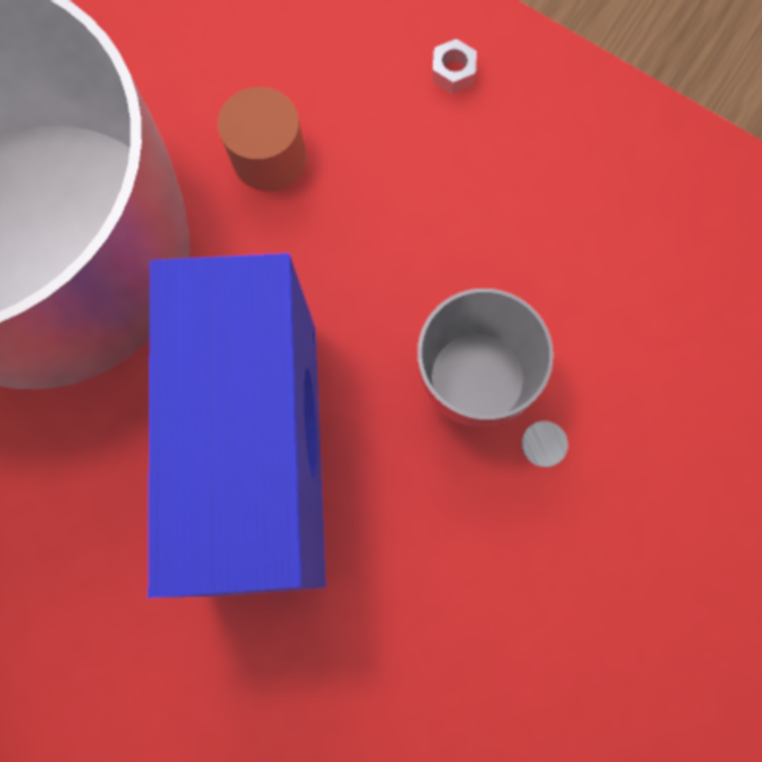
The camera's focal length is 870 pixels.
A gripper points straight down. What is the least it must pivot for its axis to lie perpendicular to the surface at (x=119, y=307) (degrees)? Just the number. 87
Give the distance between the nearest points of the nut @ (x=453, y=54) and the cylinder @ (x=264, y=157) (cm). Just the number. 6.7
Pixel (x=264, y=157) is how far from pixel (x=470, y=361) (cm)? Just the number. 12.1
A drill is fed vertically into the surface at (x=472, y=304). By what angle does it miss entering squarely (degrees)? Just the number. 87
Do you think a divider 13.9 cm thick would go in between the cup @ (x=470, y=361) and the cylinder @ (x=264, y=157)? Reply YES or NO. NO
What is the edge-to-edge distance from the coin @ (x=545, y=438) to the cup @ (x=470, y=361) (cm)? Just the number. 0.9
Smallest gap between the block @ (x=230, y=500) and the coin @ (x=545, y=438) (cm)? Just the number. 8.4
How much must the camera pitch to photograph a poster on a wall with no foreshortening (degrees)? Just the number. 76
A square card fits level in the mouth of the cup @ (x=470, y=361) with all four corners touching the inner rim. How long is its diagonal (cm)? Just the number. 4.9
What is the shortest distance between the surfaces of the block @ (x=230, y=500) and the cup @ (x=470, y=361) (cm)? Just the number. 4.2
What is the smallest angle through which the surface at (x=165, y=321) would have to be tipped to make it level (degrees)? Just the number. 0
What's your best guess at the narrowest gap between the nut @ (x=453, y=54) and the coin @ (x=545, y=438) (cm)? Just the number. 16.0
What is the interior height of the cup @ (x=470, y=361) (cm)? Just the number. 4.0
